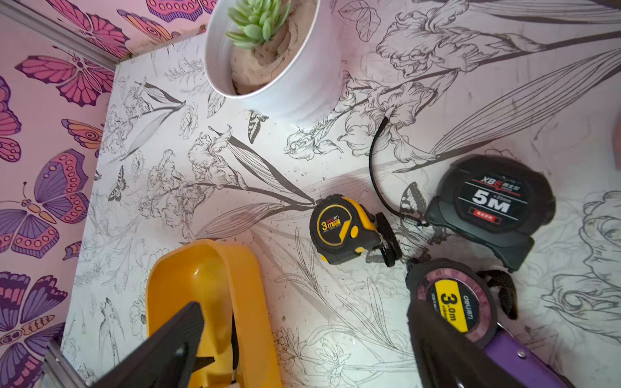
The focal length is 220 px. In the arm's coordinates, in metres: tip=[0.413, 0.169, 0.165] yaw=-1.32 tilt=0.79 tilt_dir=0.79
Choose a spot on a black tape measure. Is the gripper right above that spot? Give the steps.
Black tape measure: at (348, 232)
Spot straight below the gripper: (372, 269)
Offset right in the image: about -0.014 m
Offset up in the image: about 0.035 m
Image right, in the arm's axes = (cos(yaw), sin(yaw)) = (cos(-1.32), sin(-1.32)) = (0.248, -0.969)
Image up, in the arm's axes = (-sin(yaw), cos(yaw)) = (0.969, 0.248)
Move = offset right * image right + offset up * image up = -0.014 * (0.248, -0.969) + 0.035 * (0.969, 0.248) = (0.030, 0.022) m
Target = tip + move = (0.413, 0.169) + (0.030, 0.022) = (0.443, 0.191) m
Distance to move = sqrt(0.030^2 + 0.022^2) = 0.037 m
Lined up (within 0.02 m)? 0.037 >= 0.02, so no
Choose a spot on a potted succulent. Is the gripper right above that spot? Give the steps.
Potted succulent: at (272, 51)
Spot straight below the gripper: (372, 269)
Offset right in the image: about -0.060 m
Offset up in the image: about 0.182 m
Image right, in the arm's axes = (cos(yaw), sin(yaw)) = (cos(-1.32), sin(-1.32)) = (0.248, -0.969)
Image up, in the arm's axes = (-sin(yaw), cos(yaw)) = (0.969, 0.248)
Move = offset right * image right + offset up * image up = -0.060 * (0.248, -0.969) + 0.182 * (0.969, 0.248) = (0.161, 0.103) m
Target = tip + move = (0.413, 0.169) + (0.161, 0.103) = (0.574, 0.272) m
Distance to move = sqrt(0.161^2 + 0.103^2) = 0.191 m
Lined up (within 0.02 m)? 0.191 >= 0.02, so no
